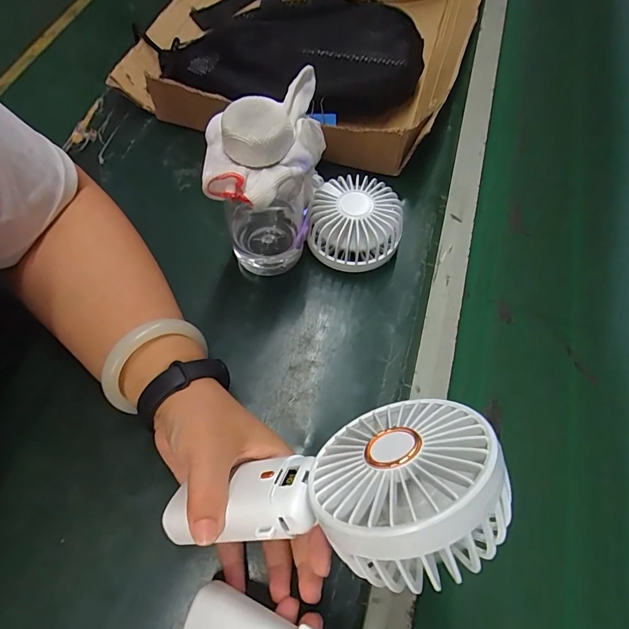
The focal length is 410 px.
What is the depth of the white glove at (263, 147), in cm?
27.3
